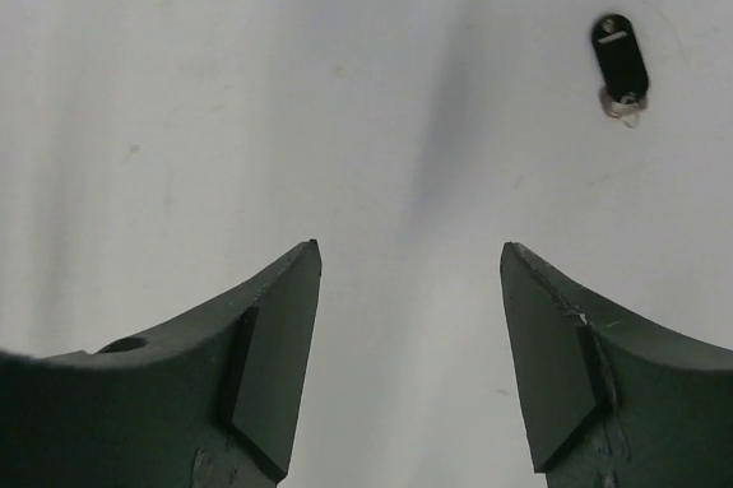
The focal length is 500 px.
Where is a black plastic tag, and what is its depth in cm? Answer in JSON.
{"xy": [618, 56], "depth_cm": 27.0}
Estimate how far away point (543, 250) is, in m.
0.290
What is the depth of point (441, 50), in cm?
27.9
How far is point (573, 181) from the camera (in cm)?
28.3
